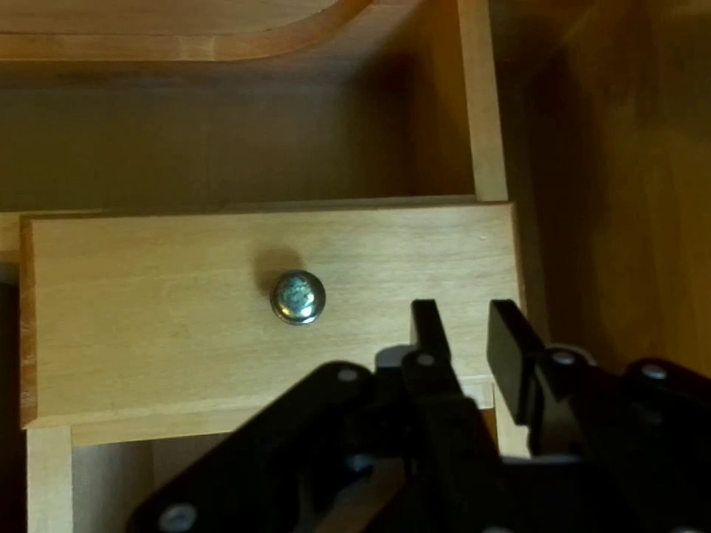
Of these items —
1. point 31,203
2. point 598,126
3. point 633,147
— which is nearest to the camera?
point 633,147

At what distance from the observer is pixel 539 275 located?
16.93 inches

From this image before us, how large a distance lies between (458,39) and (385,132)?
0.152m

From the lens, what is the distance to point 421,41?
0.363 m

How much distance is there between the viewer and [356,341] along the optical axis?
0.246 metres

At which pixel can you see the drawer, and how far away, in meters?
[210,319], 0.237 meters

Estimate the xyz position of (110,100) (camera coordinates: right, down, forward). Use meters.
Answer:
(-0.181, -0.123, 0.409)

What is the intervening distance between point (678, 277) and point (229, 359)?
8.79 inches

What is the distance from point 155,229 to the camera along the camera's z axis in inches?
9.34

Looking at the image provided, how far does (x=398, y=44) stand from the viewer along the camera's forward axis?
37.9 centimetres

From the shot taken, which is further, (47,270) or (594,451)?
(47,270)

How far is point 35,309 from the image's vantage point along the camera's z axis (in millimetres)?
227

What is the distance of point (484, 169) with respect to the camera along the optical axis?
0.276 metres

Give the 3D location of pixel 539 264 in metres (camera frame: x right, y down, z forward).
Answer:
(0.148, -0.001, 0.431)

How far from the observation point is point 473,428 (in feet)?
0.309

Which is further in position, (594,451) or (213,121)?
(213,121)

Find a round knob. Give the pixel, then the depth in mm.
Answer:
(298, 297), 225 mm

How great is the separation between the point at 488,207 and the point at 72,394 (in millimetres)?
200

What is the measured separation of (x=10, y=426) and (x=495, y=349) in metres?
0.304
